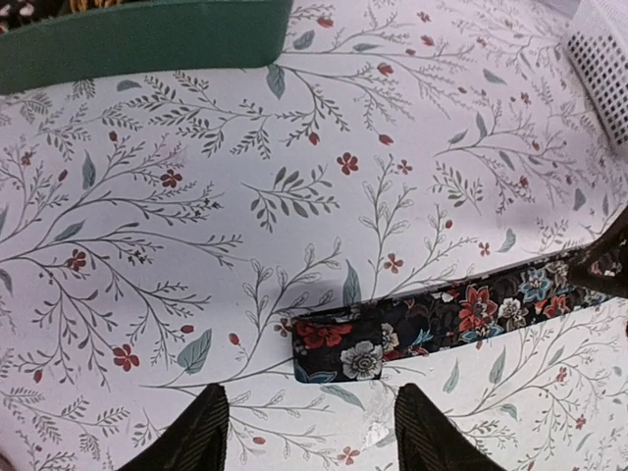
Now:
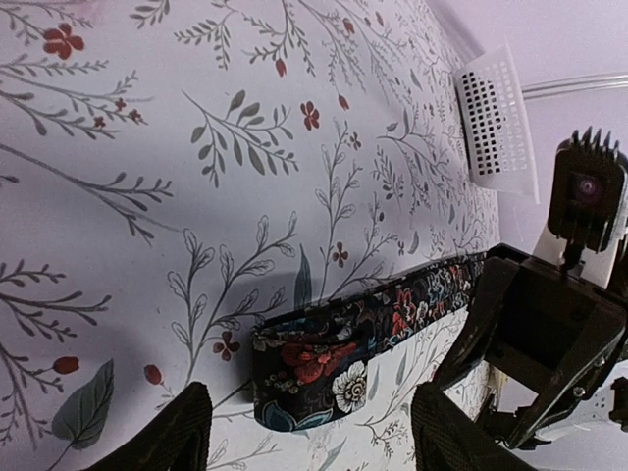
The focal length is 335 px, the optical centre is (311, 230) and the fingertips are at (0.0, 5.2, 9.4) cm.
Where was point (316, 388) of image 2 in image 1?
[320, 353]
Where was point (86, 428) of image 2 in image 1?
[194, 362]
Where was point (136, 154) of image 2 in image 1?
[219, 224]
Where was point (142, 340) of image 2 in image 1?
[228, 319]
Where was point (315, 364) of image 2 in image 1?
[316, 336]
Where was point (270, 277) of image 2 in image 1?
[318, 283]
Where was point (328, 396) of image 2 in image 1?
[333, 362]
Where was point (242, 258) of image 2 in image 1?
[294, 272]
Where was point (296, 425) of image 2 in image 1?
[308, 378]
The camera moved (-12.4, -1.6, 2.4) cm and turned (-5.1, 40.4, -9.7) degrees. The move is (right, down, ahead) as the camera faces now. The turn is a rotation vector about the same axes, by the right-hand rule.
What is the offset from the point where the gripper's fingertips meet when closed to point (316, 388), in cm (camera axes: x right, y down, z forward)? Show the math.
In image 1: (320, 353)
Lens distortion: large, but it mostly cancels out here
With the camera's turn undone = (320, 353) rotated by (5.1, -40.4, 9.7) degrees = (19, 326)
Disparity in x = 19 − 316 = -297 px
Pixels from centre = 19 − 311 = -292 px
Depth = (focal length × move right − pixels from centre × move ahead) ÷ disparity = (335 × (-12.4) − (-292) × 2.4) ÷ (-297) = (-4154 − (-700.8)) ÷ (-297) = -3453.2 ÷ (-297) = 11.6 cm
Right of the camera ≈ 0.2 cm
Down from the camera ≈ 5.9 cm
From the fingertips = (right, down, depth) − fingertips = (0.2, 5.9, 11.6) − (0.0, 5.2, 9.4) = (0.2, 0.7, 2.2) cm
Would the fingertips close on that exact spot? no
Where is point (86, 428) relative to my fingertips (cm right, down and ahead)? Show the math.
In image 1: (194, 362)
Lens distortion: large, but it mostly cancels out here
With the camera's turn undone = (194, 362) rotated by (5.1, -40.4, 9.7) degrees = (-291, 357)
Disparity in x = -291 − 86 = -377 px
Pixels from centre = -291 − 311 = -602 px
Depth = (focal length × move right − pixels from centre × move ahead) ÷ disparity = (335 × (-12.4) − (-602) × 2.4) ÷ (-377) = (-4154 − (-1444.8)) ÷ (-377) = -2709.2 ÷ (-377) = 7.2 cm
Right of the camera ≈ -6.7 cm
Down from the camera ≈ 5.9 cm
From the fingertips = (right, down, depth) − fingertips = (-6.7, 5.9, 7.2) − (0.0, 5.2, 9.4) = (-6.7, 0.7, -2.2) cm
Would the fingertips close on that exact spot? no
